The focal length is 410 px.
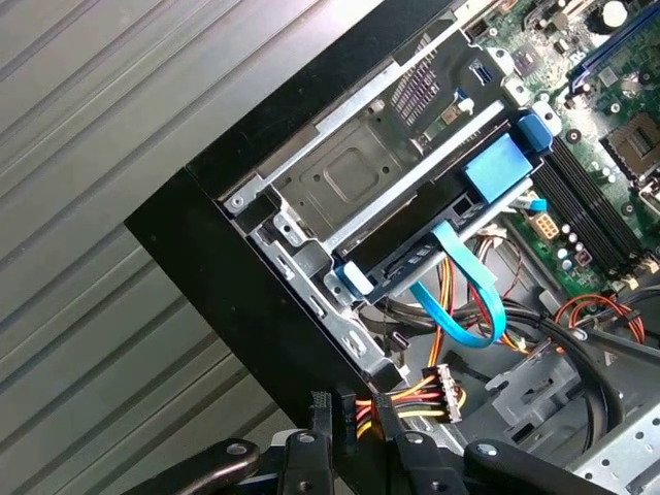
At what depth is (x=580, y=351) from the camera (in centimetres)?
26.7

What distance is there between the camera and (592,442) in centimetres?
21.4

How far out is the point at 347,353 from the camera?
0.579 feet

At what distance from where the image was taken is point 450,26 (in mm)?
173

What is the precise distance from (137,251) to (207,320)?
0.21m

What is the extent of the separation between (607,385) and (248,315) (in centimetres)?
22.0

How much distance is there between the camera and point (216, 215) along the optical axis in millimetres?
167

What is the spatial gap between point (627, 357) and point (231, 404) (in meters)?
0.30

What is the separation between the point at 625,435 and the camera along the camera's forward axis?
0.609ft

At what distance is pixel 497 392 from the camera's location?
0.30 meters

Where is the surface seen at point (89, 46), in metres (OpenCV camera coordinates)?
(-0.198, -0.170, 0.332)

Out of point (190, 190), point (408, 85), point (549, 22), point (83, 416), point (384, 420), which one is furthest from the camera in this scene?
point (83, 416)

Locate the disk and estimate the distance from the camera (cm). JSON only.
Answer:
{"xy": [434, 241], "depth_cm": 18.6}

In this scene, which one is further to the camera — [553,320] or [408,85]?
[553,320]

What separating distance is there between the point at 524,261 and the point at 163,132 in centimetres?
31.9

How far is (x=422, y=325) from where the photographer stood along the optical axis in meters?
0.27

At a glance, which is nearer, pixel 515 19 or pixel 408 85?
pixel 408 85

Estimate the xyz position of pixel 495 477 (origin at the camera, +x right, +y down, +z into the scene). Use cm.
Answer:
(4.0, 5.5, 9.9)
